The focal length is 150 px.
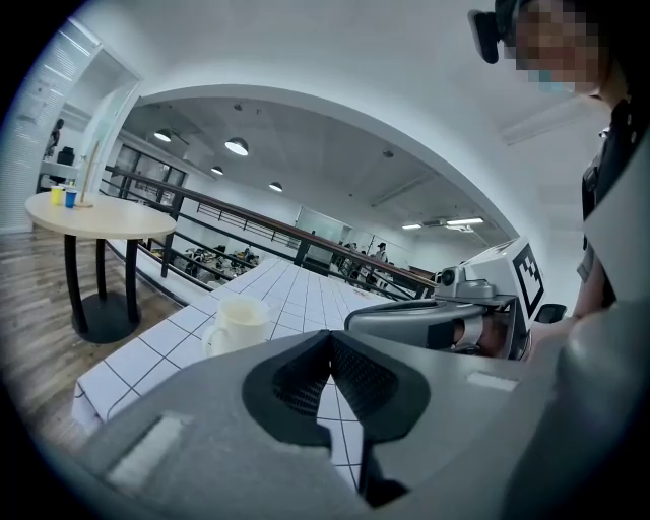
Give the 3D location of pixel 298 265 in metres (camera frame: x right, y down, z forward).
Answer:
(-0.234, 0.064, 1.178)

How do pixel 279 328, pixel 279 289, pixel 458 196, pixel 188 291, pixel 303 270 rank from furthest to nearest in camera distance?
pixel 458 196 > pixel 188 291 > pixel 303 270 > pixel 279 289 > pixel 279 328

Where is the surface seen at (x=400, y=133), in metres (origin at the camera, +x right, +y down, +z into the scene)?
(0.652, -1.116, 1.080)

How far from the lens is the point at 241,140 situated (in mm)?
2312

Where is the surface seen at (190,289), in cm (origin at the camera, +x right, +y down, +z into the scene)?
(-130.3, 31.0, 114.9)

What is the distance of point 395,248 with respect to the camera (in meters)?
5.77

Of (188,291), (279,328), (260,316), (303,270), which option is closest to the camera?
(260,316)

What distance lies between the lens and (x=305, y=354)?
3.03 inches

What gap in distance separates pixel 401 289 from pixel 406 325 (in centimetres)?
193.6

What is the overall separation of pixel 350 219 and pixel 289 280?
17.028ft

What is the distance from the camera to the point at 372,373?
0.224 feet

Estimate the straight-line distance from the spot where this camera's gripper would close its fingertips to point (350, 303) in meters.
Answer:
0.62

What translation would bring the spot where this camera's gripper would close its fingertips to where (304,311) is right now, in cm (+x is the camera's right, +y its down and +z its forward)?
(-8.2, 11.4, 34.7)

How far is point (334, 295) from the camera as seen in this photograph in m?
0.73

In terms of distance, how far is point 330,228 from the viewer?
18.604ft

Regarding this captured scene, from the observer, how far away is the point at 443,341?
8.5 cm

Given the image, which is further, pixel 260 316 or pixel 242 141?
pixel 242 141

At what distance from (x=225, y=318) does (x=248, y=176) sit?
6.67 meters

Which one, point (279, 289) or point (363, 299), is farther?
point (363, 299)

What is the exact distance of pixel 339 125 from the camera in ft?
9.45

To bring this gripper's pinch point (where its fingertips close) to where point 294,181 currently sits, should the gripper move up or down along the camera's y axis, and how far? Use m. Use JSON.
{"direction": "up", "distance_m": 2.914}

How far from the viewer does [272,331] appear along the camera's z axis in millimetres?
306

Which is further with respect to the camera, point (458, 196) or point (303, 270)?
point (458, 196)

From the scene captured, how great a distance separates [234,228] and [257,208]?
1713 mm

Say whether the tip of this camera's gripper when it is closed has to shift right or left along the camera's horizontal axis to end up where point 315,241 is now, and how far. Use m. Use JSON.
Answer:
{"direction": "left", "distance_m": 0.107}

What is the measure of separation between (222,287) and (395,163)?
447.6cm

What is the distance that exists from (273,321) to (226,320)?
191 mm
